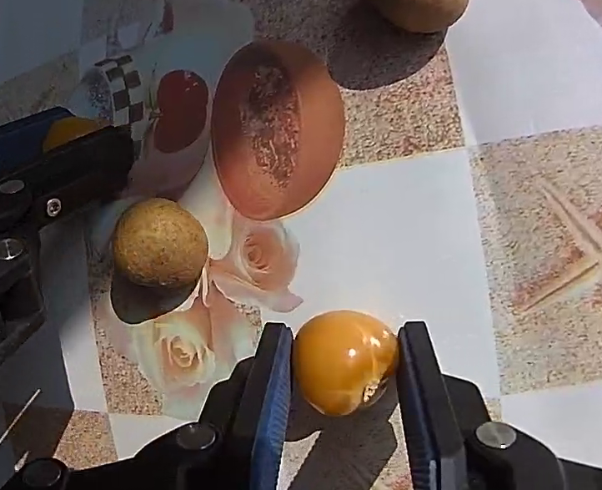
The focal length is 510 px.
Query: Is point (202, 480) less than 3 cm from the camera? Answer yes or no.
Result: no
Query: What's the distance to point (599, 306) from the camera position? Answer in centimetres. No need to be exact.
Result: It's about 11 cm away.
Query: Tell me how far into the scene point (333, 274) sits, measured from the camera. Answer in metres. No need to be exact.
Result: 0.14 m from the camera.
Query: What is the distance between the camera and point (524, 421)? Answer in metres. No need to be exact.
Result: That's 0.12 m.
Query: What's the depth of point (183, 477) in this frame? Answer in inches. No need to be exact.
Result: Estimated at 3 in.
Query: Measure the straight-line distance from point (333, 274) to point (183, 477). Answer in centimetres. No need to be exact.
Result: Close to 8 cm.
